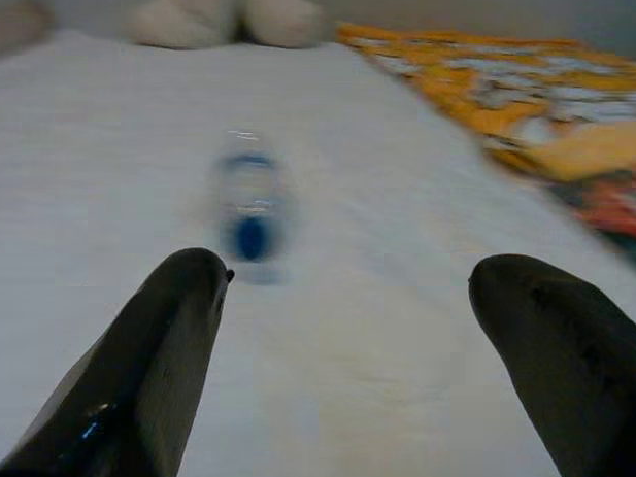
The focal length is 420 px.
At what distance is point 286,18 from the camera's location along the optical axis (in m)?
0.950

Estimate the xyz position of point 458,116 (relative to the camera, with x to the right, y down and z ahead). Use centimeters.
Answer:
(20.8, -18.1, 61.4)

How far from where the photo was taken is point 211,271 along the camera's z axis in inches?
3.69

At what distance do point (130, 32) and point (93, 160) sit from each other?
675 millimetres

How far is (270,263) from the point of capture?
30.8 cm

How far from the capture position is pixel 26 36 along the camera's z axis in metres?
0.910

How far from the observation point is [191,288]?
0.081 meters

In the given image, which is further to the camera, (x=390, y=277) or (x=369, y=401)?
(x=390, y=277)

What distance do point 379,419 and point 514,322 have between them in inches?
6.01

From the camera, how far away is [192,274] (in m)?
0.086

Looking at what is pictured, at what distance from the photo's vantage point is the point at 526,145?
46.8cm

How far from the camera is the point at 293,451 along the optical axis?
0.204 metres

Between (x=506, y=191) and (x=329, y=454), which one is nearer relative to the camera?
(x=329, y=454)

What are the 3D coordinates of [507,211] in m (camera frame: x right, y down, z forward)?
(0.179, -0.025, 0.392)

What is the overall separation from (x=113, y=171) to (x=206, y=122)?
0.548 feet

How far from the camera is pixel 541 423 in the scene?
8.0 cm

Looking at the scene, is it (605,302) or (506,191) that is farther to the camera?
(506,191)

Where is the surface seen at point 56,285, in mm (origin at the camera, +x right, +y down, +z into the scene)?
(-174, 31, 276)

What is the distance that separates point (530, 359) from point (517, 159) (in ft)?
1.466

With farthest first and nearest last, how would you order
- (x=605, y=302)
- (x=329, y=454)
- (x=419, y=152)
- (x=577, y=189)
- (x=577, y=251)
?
1. (x=419, y=152)
2. (x=577, y=189)
3. (x=577, y=251)
4. (x=329, y=454)
5. (x=605, y=302)

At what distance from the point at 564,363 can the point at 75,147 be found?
1.679 feet

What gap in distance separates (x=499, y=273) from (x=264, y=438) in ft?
0.530

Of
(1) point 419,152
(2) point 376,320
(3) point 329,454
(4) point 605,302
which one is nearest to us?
(4) point 605,302
